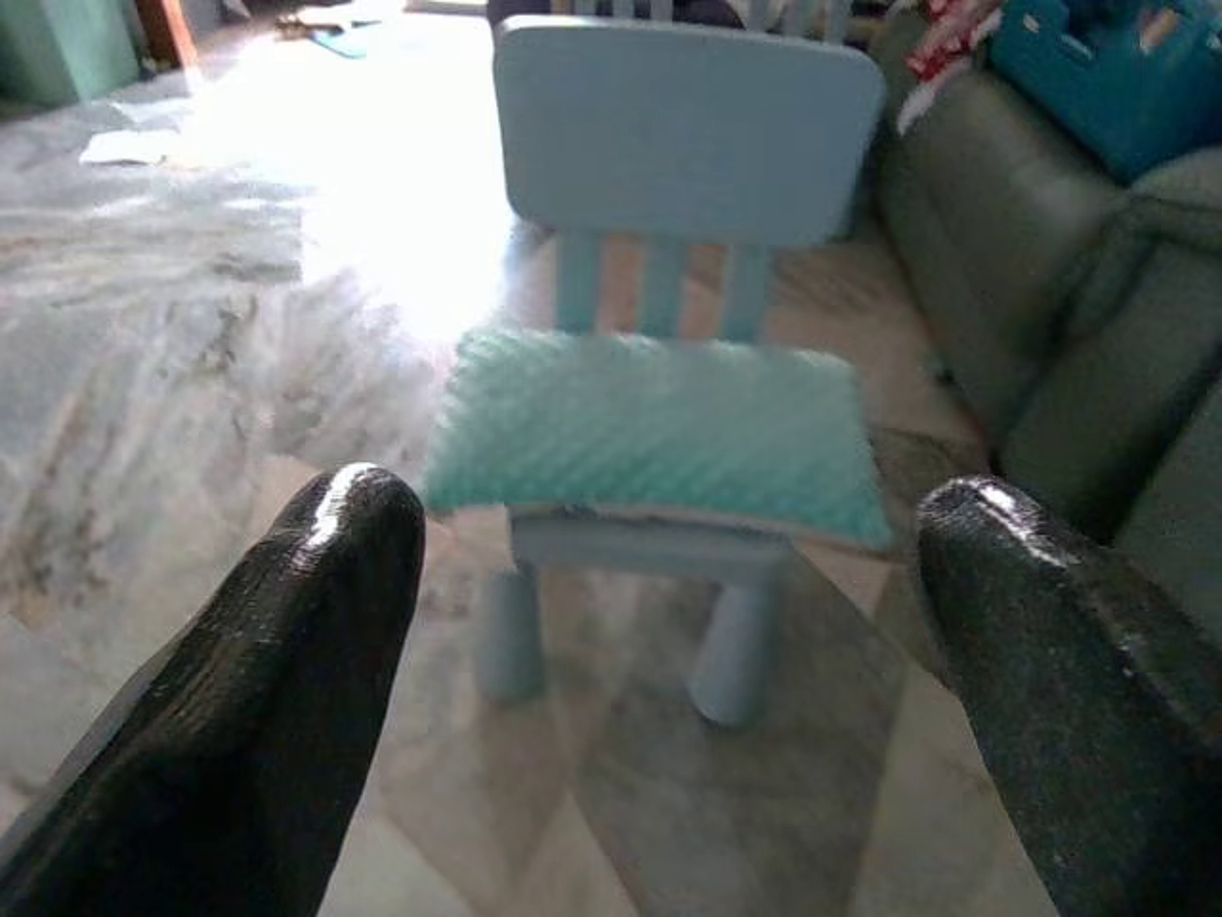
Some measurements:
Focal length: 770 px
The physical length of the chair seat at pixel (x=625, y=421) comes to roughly 415 mm.
